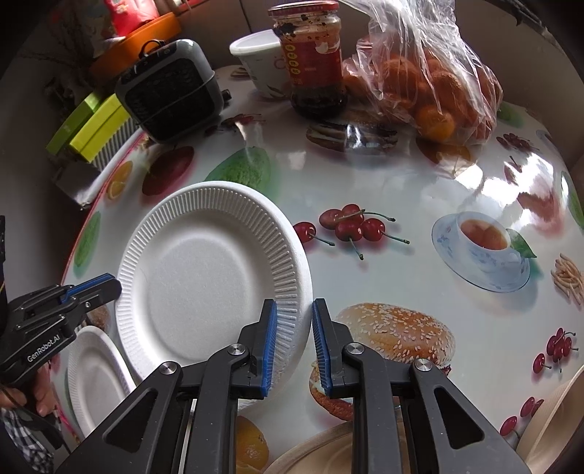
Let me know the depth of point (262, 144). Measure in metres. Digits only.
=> 0.218
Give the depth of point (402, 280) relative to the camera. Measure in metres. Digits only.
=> 0.139
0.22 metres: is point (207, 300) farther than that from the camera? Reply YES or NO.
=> NO
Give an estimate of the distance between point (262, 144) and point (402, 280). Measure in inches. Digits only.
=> 7.3
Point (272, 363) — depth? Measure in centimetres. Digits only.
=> 8.5
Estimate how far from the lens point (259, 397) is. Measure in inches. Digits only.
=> 2.6
